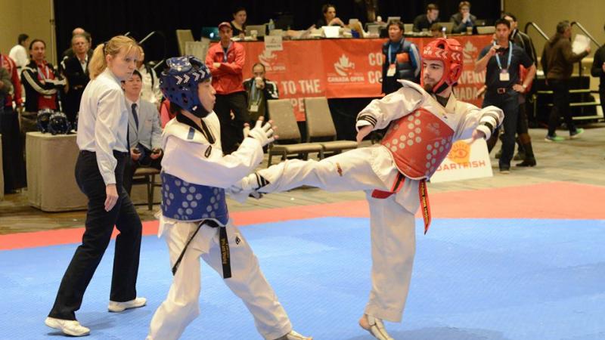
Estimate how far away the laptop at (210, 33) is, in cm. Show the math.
Edge pixels: (200, 33), (218, 33)
Physical size: about 29.0 cm
Apparent size = 218 - 200 = 18 px
Focal length: about 870 px
Distance from the camera = focal length * physical size / apparent size = 870 * 29.0 / 18 = 1401.7 cm
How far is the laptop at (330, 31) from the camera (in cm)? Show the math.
Edge pixels: (321, 28), (340, 28)
Physical size: about 32.0 cm
Apparent size = 340 - 321 = 19 px
Distance from the camera = focal length * physical size / apparent size = 870 * 32.0 / 19 = 1465.3 cm
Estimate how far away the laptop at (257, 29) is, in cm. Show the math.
Edge pixels: (245, 30), (266, 29)
Physical size: about 34.3 cm
Apparent size = sqrt((266 - 245)^2 + (30 - 29)^2) = 21 px
Distance from the camera = focal length * physical size / apparent size = 870 * 34.3 / 21 = 1421.0 cm
